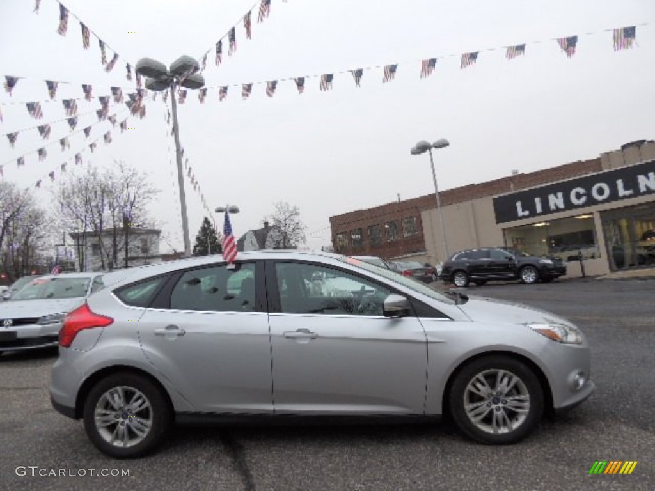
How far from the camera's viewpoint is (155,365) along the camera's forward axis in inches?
146

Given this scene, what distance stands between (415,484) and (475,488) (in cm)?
34

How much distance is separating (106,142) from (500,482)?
14223 mm

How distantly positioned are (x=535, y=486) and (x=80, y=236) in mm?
34820

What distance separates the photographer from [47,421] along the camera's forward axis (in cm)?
484

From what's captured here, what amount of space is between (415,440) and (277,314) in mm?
1334

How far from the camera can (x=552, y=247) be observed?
23.3 metres

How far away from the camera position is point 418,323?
368 cm

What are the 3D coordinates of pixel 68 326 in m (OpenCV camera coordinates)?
(-1.93, 0.60, 3.91)

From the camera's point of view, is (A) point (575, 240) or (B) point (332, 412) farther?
(A) point (575, 240)

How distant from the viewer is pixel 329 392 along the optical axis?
11.9 feet

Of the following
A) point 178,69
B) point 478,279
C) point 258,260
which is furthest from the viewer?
point 478,279

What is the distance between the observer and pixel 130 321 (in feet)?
12.6

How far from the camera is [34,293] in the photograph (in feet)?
32.0

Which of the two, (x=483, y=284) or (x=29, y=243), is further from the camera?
(x=29, y=243)

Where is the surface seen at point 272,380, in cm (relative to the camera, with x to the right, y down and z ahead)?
(-39, 95, 367)

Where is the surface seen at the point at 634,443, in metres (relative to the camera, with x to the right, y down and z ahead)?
(2.03, 1.31, 3.48)

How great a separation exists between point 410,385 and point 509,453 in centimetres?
75

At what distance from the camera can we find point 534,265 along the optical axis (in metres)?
20.1

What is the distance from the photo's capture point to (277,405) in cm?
369

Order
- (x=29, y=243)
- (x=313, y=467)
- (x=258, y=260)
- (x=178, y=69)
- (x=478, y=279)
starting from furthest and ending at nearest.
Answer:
(x=29, y=243) > (x=478, y=279) > (x=178, y=69) > (x=258, y=260) > (x=313, y=467)

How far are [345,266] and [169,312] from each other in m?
1.34
